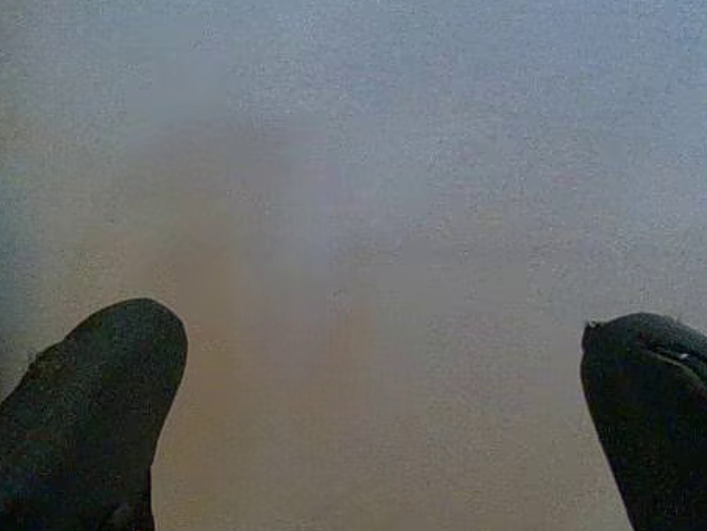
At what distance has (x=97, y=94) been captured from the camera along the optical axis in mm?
231

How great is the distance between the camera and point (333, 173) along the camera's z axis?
259mm

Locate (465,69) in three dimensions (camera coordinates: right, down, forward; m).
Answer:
(0.040, -0.069, 0.233)

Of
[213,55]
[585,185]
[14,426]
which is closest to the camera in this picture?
[14,426]

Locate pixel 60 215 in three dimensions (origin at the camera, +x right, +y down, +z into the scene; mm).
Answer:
(-122, -21, 265)

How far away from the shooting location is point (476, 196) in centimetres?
27.0

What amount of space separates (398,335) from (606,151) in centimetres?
13.2

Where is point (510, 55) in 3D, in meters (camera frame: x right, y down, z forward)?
(0.055, -0.073, 0.230)

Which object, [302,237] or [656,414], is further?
[302,237]

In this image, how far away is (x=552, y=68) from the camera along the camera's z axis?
0.234 meters

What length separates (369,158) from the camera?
10.07 inches

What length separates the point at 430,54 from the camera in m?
0.228

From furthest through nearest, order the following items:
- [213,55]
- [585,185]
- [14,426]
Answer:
[585,185] → [213,55] → [14,426]

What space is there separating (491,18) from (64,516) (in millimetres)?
206

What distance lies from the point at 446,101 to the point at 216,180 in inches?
3.73

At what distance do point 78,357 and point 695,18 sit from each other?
23.1 cm

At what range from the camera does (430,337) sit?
32.9 cm

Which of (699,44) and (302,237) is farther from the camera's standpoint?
(302,237)

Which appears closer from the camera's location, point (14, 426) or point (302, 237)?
point (14, 426)

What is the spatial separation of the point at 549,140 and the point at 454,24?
2.44 inches

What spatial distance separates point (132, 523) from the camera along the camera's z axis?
7.8 cm

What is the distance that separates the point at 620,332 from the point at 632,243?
8.59 inches

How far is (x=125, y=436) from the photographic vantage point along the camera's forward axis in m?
0.077
